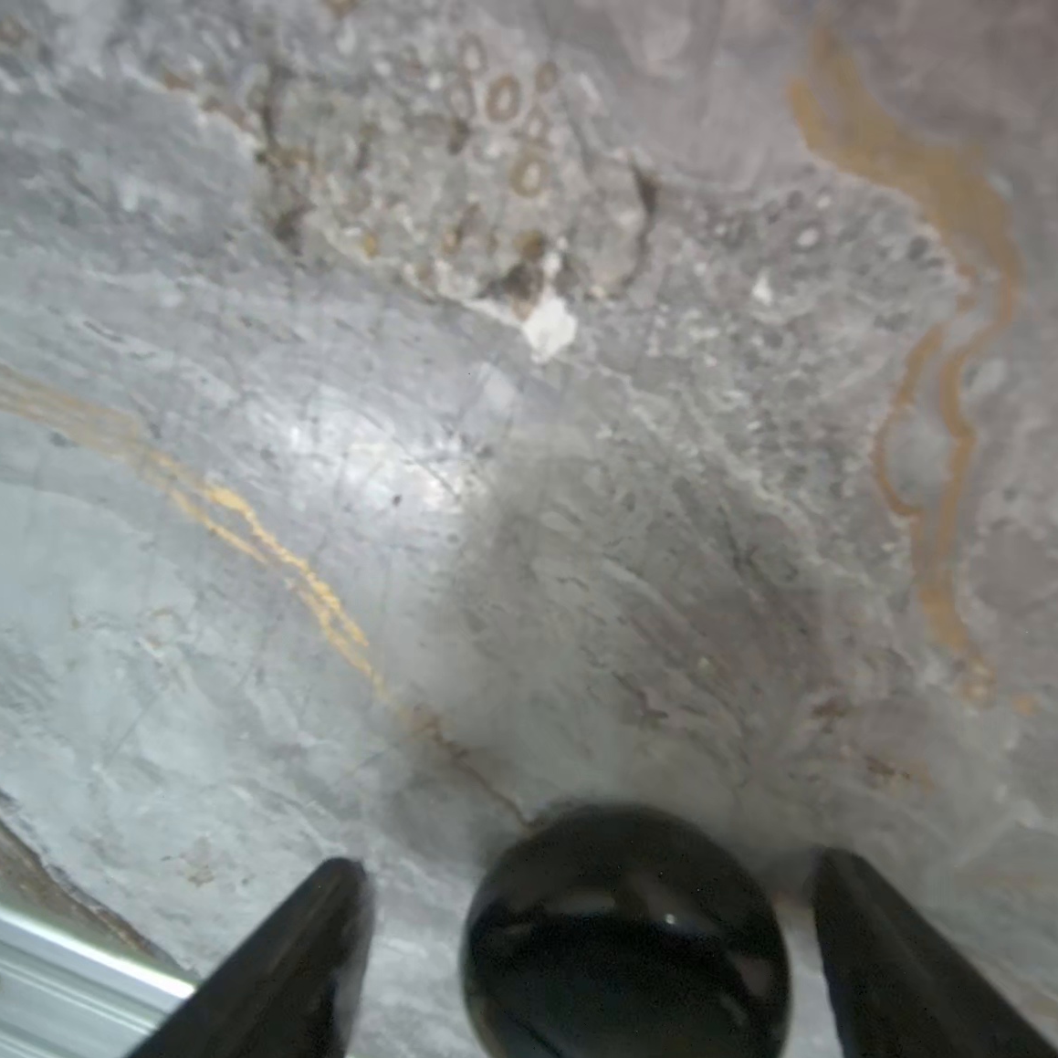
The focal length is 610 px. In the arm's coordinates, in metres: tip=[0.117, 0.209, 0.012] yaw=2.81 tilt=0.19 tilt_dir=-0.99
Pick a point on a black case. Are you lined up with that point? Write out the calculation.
Black case: at (626, 950)
Spot straight below the gripper: (601, 888)
Gap right in the image ~ 0.005 m
Gap up in the image ~ -0.002 m
Image right, in the arm's axes = (cos(yaw), sin(yaw)) = (cos(2.81), sin(2.81)) = (-0.946, 0.326)
Image up, in the arm's axes = (-sin(yaw), cos(yaw)) = (-0.326, -0.946)
Move = gap right * image right + gap up * image up = 0.005 * (-0.946, 0.326) + (-0.002) * (-0.326, -0.946) = (-0.004, 0.004) m
Goal = tip + move = (0.117, 0.209) + (-0.004, 0.004) = (0.113, 0.213) m
Length of the move = sqrt((-0.004)**2 + 0.004**2) = 0.006 m
Lined up (within 0.02 m)? 0.006 < 0.02, so yes
